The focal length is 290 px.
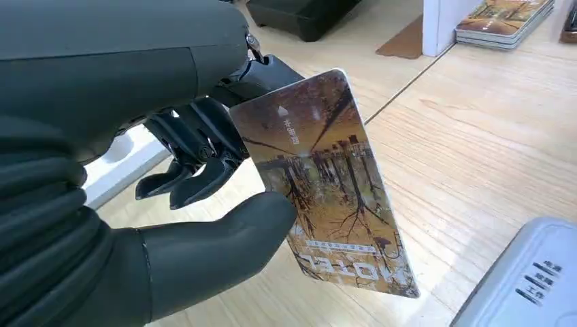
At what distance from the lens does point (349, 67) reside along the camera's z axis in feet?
1.01

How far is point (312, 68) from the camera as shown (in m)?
0.33

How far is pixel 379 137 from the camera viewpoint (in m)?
0.22

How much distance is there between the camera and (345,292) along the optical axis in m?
0.15
